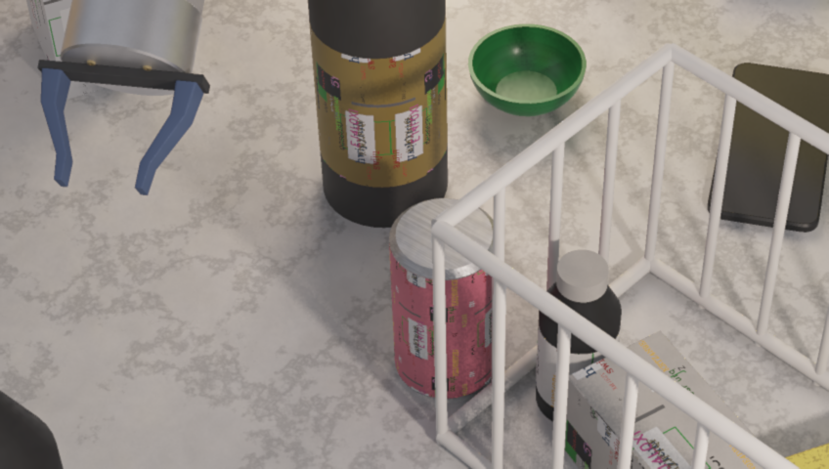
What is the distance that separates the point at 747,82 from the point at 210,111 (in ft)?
1.283

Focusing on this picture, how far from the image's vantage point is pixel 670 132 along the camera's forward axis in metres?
1.365

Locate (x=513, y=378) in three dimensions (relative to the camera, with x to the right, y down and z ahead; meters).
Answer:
(0.063, 0.091, 1.203)

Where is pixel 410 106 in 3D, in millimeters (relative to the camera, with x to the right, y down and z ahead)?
(-3, -82, 1230)

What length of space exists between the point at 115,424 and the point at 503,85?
39.5cm

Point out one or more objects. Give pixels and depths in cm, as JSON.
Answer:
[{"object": "phone", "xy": [769, 147], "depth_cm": 134.1}]

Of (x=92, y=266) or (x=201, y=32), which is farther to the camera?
(x=201, y=32)

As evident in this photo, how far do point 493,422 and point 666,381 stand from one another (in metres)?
0.178

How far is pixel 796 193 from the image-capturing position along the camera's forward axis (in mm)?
1309

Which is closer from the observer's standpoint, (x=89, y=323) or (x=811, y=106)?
(x=89, y=323)

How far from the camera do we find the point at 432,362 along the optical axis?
46.27 inches

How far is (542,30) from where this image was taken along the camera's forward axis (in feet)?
4.586

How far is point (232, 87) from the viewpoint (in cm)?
140.7

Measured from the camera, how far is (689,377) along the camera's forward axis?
3.676ft

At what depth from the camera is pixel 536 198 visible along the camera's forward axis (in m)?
1.323

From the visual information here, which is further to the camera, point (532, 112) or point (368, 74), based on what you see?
point (532, 112)

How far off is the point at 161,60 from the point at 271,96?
0.319 metres

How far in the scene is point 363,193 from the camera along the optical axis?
128.6cm
